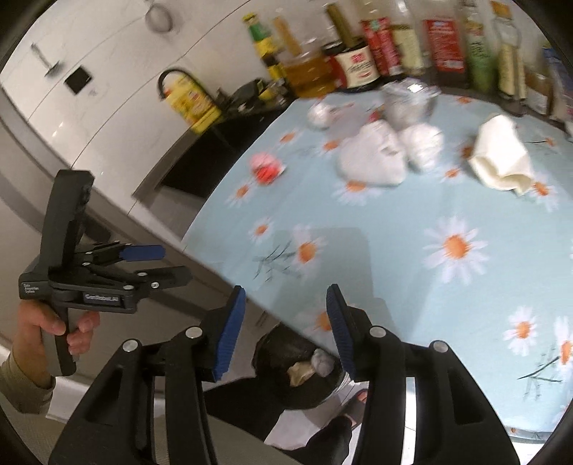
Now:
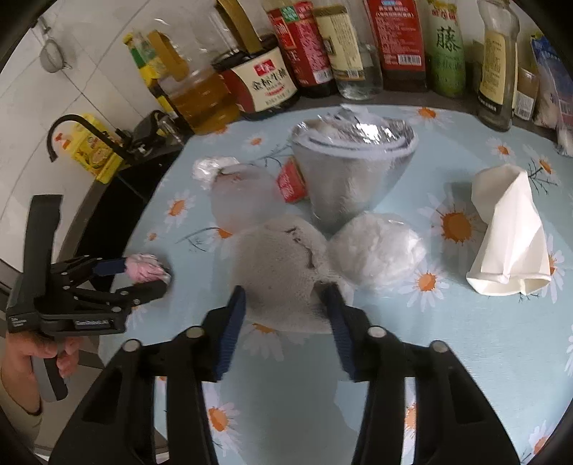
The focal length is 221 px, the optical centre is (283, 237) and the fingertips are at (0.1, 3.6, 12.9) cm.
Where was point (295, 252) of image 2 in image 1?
[375, 137]
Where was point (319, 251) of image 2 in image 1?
[392, 136]
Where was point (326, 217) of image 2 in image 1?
[396, 127]
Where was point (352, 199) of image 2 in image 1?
[407, 120]
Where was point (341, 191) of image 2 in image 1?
[404, 112]
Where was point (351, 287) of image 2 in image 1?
[406, 152]
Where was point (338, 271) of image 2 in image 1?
[400, 145]
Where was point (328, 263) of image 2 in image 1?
[394, 141]
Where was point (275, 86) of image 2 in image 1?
[364, 72]
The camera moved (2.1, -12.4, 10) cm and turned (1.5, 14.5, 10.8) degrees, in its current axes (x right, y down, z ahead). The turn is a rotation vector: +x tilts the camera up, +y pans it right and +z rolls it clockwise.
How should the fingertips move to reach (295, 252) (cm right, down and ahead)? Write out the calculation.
Match in image 1: (375, 137)
Lens distortion: too large to triangulate
Depth by eye ≈ 12.1 cm
Right of the camera = (x − centre x) × depth ÷ focal length = (295 − 283) × 12.1 ÷ 221 = 0.7 cm
Down from the camera = (y − centre y) × depth ÷ focal length = (252 − 237) × 12.1 ÷ 221 = 0.8 cm
Offset = (right, down, depth) − fingertips = (0.7, 0.8, 12.1) − (0.1, 3.6, 12.9) = (0.6, -2.8, -0.8) cm
Between the fingers? no
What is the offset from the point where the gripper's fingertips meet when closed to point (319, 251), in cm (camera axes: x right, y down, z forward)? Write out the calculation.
Match in image 1: (392, 136)
Lens distortion: too large to triangulate
Depth by eye ≈ 11.8 cm
Right of the camera = (x − centre x) × depth ÷ focal length = (319 − 283) × 11.8 ÷ 221 = 1.9 cm
Down from the camera = (y − centre y) × depth ÷ focal length = (251 − 237) × 11.8 ÷ 221 = 0.7 cm
Offset = (right, down, depth) − fingertips = (1.9, 0.7, 11.8) − (0.1, 3.6, 12.9) = (1.8, -2.9, -1.1) cm
Between the fingers? no
